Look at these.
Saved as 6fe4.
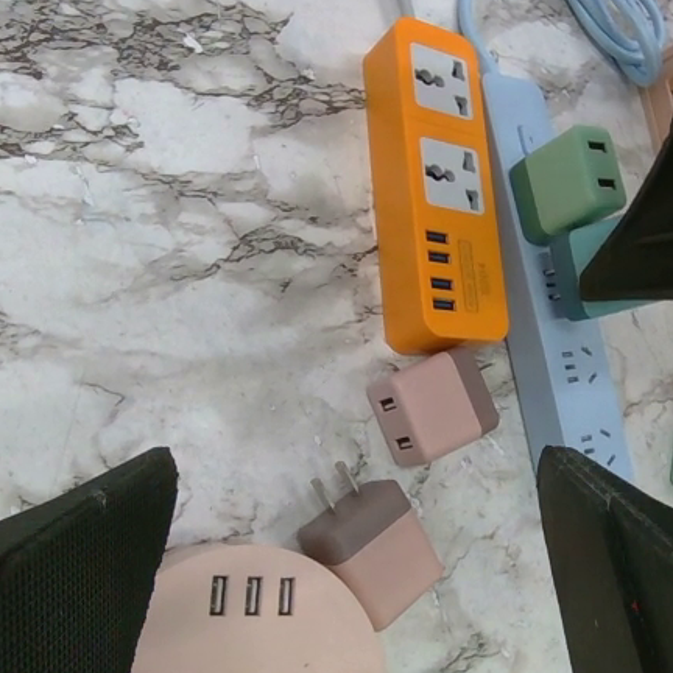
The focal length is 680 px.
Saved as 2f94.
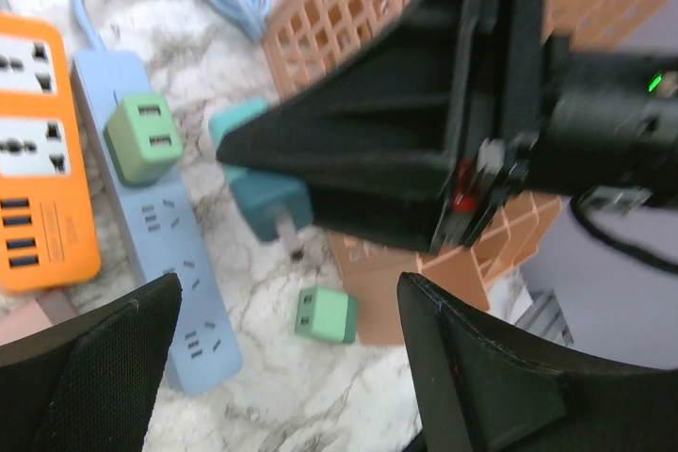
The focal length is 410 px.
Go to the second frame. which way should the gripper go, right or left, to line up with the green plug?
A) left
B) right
A
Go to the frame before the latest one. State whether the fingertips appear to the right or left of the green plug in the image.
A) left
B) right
A
